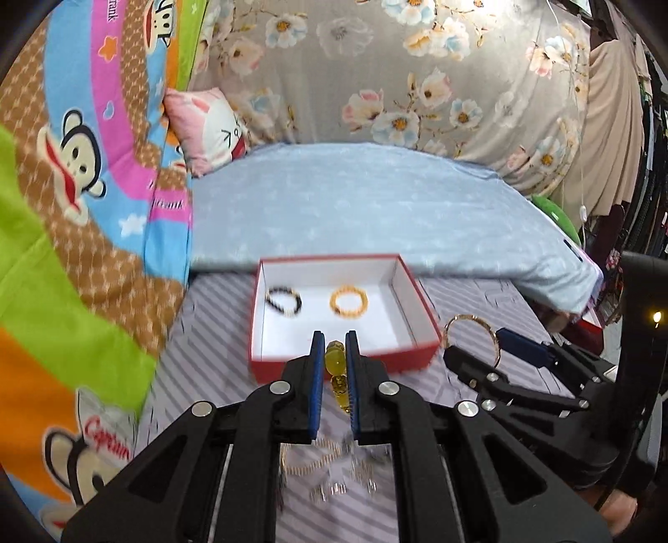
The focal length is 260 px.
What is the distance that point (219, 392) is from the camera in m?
0.272

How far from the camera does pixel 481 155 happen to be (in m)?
1.008

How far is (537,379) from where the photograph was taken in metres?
0.287

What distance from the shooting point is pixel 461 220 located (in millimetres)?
627

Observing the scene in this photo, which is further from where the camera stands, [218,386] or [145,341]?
[145,341]

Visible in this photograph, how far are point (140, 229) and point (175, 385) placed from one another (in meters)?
0.294

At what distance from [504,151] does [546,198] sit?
1.072 ft

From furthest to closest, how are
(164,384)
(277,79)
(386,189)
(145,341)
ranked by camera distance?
(277,79) → (386,189) → (145,341) → (164,384)

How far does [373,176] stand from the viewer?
2.688 feet

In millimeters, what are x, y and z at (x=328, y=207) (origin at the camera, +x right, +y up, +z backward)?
(-14, 151, -603)

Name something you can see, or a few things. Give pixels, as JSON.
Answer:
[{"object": "yellow bead bracelet", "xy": [336, 364]}]

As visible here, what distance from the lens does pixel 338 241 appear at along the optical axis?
1.615 feet

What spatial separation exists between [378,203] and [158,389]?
0.619m

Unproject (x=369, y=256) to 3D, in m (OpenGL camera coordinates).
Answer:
(0.058, 0.024, -0.417)

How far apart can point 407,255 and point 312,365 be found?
410 mm

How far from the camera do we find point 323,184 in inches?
28.38

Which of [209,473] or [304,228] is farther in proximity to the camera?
[304,228]

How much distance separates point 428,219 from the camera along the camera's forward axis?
60.4cm
